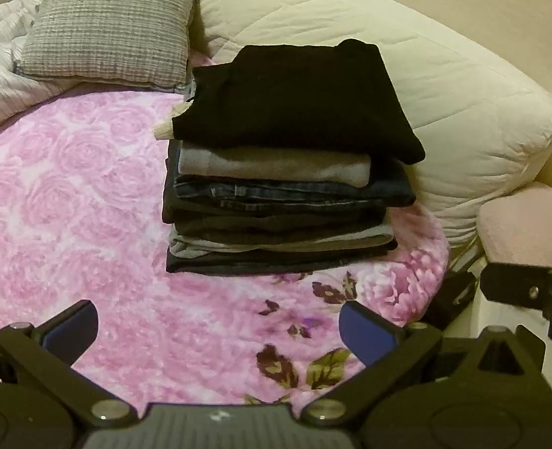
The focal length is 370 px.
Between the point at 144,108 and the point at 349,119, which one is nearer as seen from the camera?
the point at 349,119

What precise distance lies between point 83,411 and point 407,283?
542mm

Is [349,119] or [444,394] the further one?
[349,119]

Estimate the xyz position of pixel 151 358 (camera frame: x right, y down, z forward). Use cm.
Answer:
(-15.4, 17.2, 43.1)

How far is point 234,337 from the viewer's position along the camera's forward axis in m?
0.465

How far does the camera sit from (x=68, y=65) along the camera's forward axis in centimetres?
65.2

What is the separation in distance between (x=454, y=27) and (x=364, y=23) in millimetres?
202

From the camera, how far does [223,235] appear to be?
1.562 feet

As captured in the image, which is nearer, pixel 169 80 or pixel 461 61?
pixel 461 61

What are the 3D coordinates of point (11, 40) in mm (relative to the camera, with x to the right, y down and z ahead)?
(-647, -473, 673)

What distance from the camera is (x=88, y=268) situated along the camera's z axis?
49.2cm

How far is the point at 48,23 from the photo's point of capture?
0.606m

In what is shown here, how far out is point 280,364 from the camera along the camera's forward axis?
447 millimetres

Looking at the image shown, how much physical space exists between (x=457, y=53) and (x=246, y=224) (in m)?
0.459

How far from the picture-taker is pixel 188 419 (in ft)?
0.199

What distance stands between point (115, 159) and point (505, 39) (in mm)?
777

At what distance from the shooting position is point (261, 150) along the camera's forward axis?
405mm

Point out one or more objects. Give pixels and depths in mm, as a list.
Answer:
- long white bolster (403, 64): 560 mm
- pink flowered blanket (8, 218): 519 mm
